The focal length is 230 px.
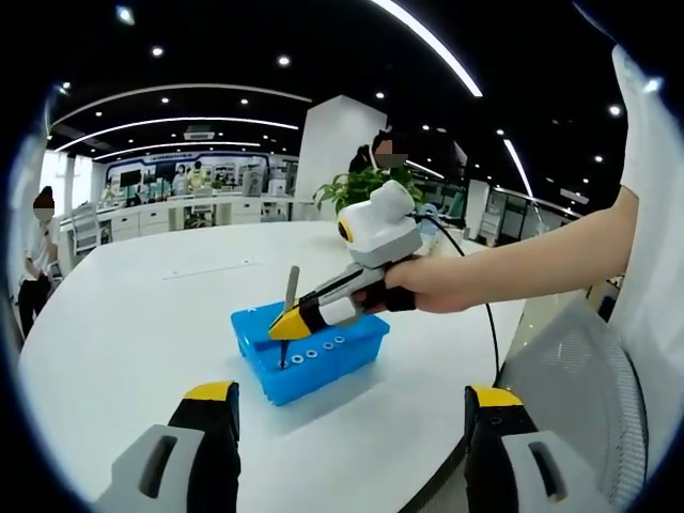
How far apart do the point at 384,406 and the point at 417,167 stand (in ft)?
16.271

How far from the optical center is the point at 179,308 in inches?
12.14

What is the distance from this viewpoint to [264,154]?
14.955ft

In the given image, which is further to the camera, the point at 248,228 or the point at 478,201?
the point at 478,201

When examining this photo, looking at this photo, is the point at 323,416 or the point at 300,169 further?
the point at 300,169

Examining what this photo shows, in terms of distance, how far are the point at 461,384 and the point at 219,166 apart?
5.892m

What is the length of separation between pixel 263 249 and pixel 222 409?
2.175 ft

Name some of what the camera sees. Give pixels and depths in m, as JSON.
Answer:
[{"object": "container", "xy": [322, 369], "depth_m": 0.217}]

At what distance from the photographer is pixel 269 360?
9.98 inches

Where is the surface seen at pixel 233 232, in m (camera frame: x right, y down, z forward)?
(-0.511, -0.188, 0.839)

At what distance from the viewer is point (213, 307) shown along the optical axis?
339mm

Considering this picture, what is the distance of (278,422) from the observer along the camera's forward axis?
0.587 feet

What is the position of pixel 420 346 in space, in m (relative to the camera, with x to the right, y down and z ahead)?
(0.103, 0.109, 0.331)

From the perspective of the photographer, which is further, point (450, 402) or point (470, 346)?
point (470, 346)

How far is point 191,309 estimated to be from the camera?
1.036 ft

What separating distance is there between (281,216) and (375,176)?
330.7cm

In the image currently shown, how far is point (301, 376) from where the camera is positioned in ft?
0.652

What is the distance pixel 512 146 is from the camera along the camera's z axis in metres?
2.597
